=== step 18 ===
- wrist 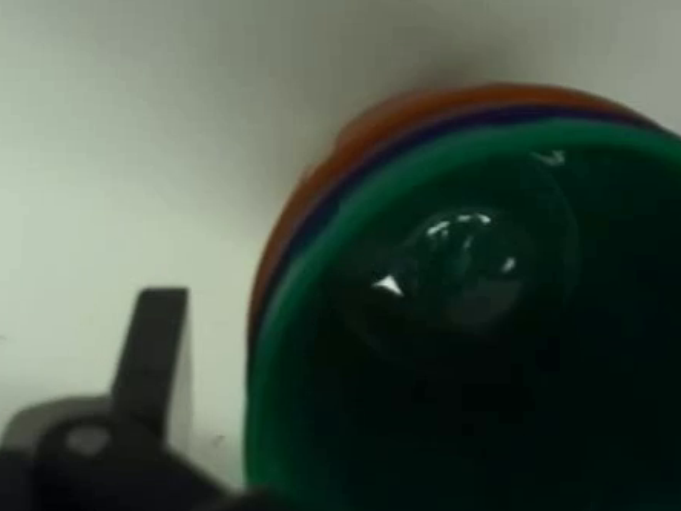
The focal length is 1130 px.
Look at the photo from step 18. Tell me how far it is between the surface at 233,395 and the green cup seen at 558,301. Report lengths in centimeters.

8.1cm.

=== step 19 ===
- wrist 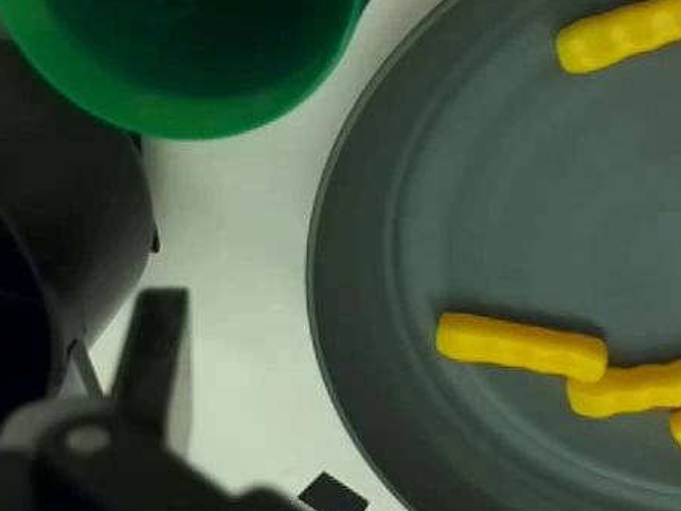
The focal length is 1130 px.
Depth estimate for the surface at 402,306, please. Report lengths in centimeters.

36.7cm.

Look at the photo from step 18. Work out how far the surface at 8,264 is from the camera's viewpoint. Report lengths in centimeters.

25.2cm.

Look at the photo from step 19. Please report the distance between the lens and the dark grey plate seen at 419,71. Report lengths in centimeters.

31.0cm.

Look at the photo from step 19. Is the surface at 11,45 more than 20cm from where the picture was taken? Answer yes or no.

Yes.

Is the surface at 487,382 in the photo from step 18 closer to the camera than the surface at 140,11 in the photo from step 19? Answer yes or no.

Yes.

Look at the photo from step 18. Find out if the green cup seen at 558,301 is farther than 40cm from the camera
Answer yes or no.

No.

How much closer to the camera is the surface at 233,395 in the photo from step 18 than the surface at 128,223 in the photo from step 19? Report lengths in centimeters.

7.5cm.

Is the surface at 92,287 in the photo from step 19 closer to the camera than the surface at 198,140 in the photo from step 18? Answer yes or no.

No.

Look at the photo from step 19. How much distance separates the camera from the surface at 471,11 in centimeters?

29.8cm.

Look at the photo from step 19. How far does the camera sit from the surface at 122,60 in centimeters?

25.7cm.

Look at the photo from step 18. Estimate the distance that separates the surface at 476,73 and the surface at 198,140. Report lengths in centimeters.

6.2cm.

